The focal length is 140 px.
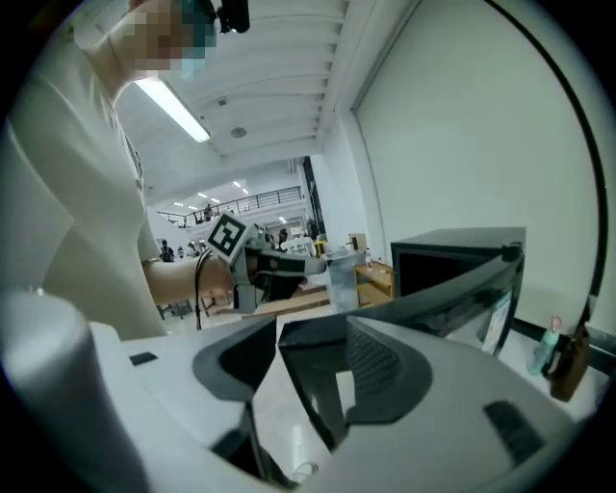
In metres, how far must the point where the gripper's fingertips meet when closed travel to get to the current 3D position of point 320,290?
2.597

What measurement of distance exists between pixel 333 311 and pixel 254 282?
203.9 cm

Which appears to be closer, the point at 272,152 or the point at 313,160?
the point at 272,152

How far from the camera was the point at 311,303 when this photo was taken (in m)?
2.240

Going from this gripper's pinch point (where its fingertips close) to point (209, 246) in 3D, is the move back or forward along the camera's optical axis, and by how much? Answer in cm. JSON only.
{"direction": "forward", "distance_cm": 9.3}

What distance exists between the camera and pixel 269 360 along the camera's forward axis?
82 millimetres

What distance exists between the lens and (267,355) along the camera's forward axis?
8.1 centimetres

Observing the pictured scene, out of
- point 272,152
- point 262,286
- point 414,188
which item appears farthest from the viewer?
point 272,152

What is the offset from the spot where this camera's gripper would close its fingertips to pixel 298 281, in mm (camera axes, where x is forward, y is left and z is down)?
(154, 18, 10)

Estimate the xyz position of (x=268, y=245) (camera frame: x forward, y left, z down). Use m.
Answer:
(0.272, 0.085, -0.004)

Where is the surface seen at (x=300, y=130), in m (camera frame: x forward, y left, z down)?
(2.168, 0.206, -2.058)

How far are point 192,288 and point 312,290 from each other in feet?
8.146

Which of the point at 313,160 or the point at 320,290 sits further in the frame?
the point at 313,160

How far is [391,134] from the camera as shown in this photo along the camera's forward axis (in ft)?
3.479

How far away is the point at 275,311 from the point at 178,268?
2.228 m

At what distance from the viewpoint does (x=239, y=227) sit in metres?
0.202

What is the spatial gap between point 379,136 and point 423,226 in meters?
1.024

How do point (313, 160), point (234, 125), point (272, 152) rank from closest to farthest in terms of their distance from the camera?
point (234, 125)
point (272, 152)
point (313, 160)

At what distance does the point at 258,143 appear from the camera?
227.4 cm

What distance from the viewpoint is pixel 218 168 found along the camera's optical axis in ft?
7.724

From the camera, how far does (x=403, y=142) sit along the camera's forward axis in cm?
96.4

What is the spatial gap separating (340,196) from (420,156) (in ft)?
4.883

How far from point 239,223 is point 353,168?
1.770 metres

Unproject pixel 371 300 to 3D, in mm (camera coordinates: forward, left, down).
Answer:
(1266, -547, 504)

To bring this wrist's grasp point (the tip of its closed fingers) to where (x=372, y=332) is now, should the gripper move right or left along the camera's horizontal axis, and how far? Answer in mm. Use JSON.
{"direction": "right", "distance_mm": 38}

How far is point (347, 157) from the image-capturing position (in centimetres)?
165.4

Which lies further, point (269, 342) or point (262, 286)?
point (262, 286)
